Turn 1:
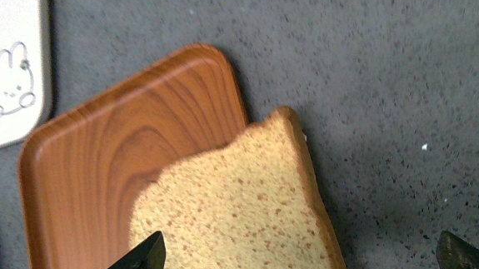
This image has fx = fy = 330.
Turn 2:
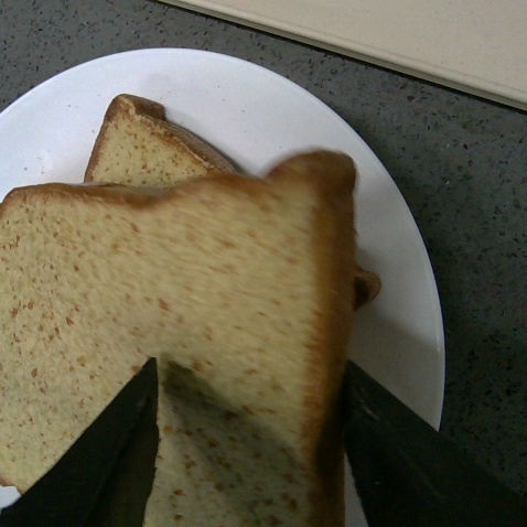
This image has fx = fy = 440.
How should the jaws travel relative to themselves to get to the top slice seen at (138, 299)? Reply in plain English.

Looks like 0.9 in to the left, 0.4 in up and 0.6 in forward.

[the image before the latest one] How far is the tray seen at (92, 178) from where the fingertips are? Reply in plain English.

Close to 9.0 in.

